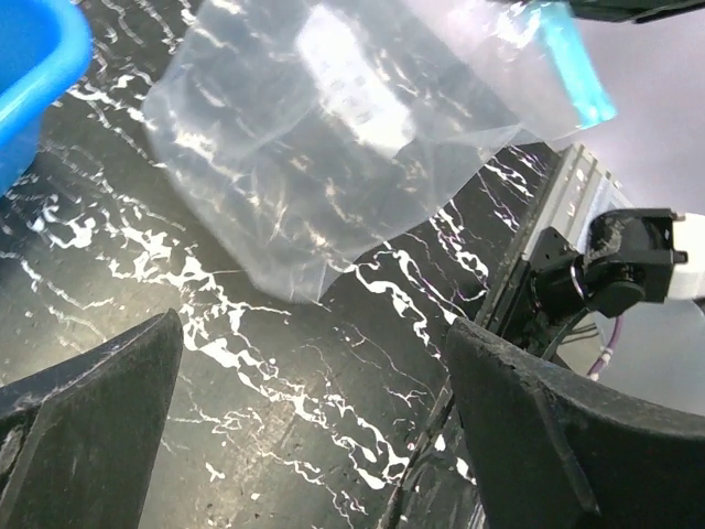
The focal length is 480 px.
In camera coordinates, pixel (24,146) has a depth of twenty-nine centimetres.
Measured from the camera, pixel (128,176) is thirty-seven centimetres away.
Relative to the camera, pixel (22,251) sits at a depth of thirty-one centimetres.
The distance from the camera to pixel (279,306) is thirty-nine centimetres.
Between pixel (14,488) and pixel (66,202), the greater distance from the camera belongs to pixel (66,202).
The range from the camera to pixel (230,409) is thirty-four centimetres.
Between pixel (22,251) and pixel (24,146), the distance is seven centimetres.
